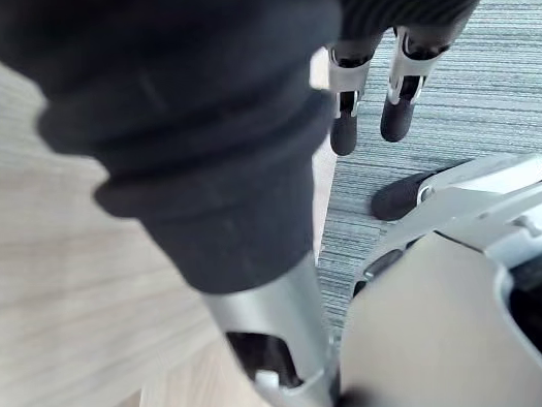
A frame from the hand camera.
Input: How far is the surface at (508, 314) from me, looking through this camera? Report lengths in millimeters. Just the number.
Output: 65
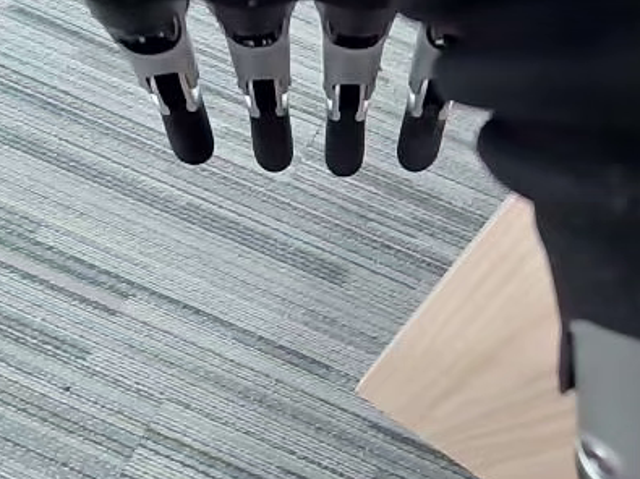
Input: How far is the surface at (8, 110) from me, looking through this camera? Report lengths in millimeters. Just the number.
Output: 653
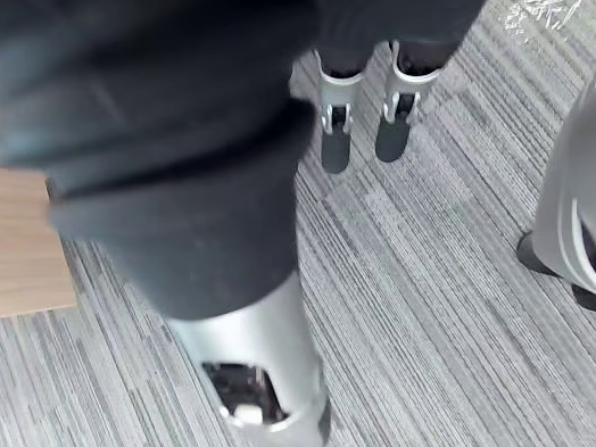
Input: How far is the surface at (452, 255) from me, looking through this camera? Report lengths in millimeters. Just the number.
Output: 533
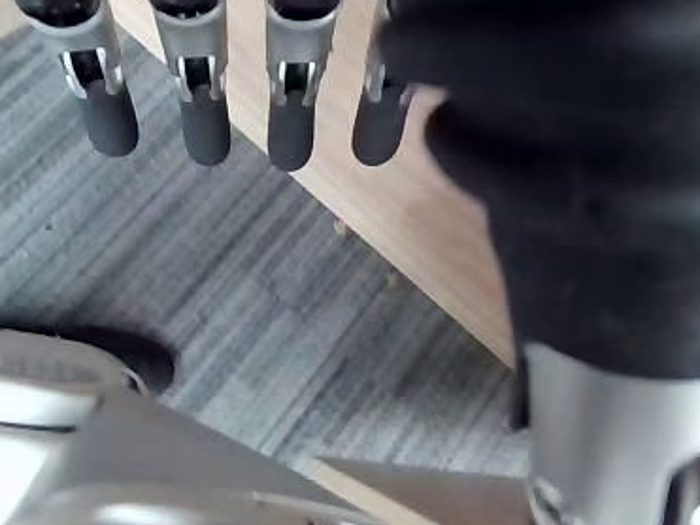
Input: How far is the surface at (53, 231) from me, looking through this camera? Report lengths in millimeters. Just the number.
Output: 539
